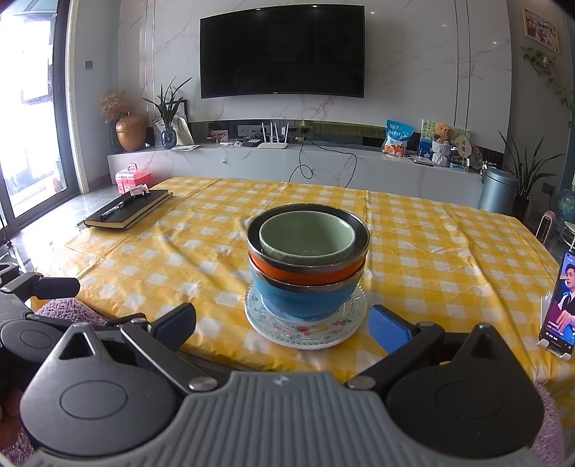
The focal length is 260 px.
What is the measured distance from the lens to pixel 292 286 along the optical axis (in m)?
0.24

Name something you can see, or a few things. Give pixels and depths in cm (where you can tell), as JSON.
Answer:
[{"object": "blue bowl", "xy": [306, 300], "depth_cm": 24.9}, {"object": "patterned glass plate", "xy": [306, 332]}, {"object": "green bowl", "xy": [307, 234], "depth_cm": 30.2}, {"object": "black notebook", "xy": [128, 210], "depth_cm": 54.8}, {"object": "stand", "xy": [545, 306]}, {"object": "yellow checked table", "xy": [449, 259], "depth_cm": 42.3}]

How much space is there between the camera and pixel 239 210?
0.60m

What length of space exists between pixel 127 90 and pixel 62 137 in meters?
0.78

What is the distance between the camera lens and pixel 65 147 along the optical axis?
1815mm

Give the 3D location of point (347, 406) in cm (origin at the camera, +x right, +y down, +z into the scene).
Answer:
(1.3, 3.4, 4.7)

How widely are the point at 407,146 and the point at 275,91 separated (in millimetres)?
1018

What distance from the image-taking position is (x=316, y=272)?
0.23 metres

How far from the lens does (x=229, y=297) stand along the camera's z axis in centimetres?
34.7

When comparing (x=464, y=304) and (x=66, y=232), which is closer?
(x=464, y=304)

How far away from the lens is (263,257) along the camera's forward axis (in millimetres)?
244

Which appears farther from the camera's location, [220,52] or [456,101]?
[220,52]

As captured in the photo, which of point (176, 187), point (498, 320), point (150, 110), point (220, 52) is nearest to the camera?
point (498, 320)

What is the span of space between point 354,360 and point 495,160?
2112mm

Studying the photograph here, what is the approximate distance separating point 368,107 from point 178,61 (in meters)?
1.56

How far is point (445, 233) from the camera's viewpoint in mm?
508

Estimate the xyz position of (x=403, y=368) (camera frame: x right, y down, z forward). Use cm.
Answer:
(3.3, 3.5, 6.3)

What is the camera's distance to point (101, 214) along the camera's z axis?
20.30 inches
